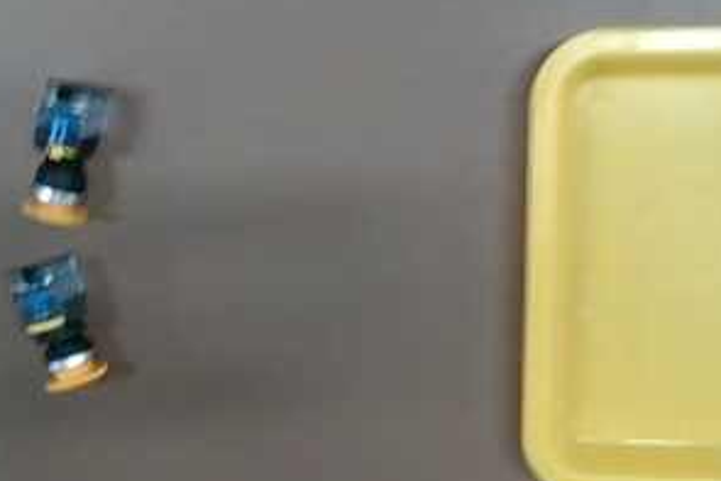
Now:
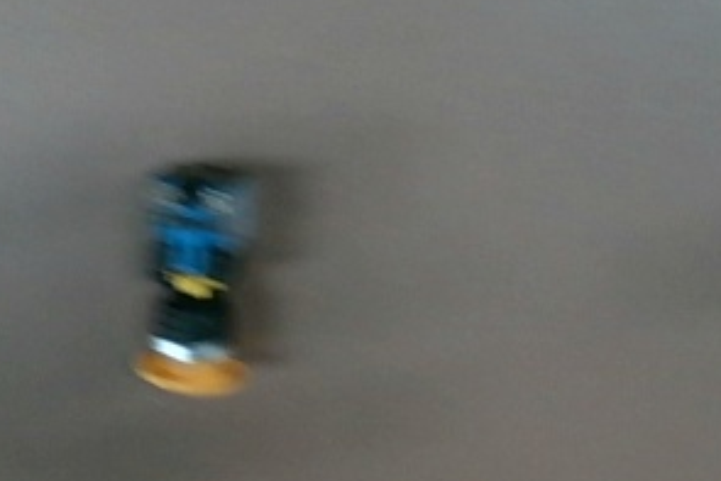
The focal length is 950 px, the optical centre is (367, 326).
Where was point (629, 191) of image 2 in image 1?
[335, 142]
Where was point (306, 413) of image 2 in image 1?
[125, 256]
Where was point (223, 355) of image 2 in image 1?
[72, 201]
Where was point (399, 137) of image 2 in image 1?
[201, 86]
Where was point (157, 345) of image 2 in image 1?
[36, 191]
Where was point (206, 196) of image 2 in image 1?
[78, 98]
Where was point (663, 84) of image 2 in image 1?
[361, 78]
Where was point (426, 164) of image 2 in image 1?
[216, 106]
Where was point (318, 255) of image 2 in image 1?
[145, 153]
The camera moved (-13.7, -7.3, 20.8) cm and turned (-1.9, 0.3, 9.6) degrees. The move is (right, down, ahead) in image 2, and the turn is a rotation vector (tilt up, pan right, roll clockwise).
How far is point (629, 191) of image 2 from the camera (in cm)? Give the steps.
In image 1: (335, 142)
Lens distortion: small
Without the rotation = (335, 142) rotated by (1.9, -0.3, -9.6) degrees = (297, 118)
Shift in x = 297 - 629 = -332 px
Pixels from centre = 297 - 367 = -70 px
Depth = (focal length * move right - pixels from centre * move ahead) / shift = (950 * (-13.7) - (-70) * 20.8) / (-332) = (-13015 - (-1456)) / (-332) = -11559 / (-332) = 34.8 cm
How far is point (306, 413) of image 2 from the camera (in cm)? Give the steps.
In image 1: (125, 256)
Lens distortion: small
Without the rotation = (125, 256) rotated by (1.9, -0.3, -9.6) degrees = (108, 266)
Shift in x = 108 - 306 = -198 px
Pixels from centre = 108 - 367 = -259 px
Depth = (focal length * move right - pixels from centre * move ahead) / shift = (950 * (-13.7) - (-259) * 20.8) / (-198) = (-13015 - (-5387.2)) / (-198) = -7627.8 / (-198) = 38.5 cm
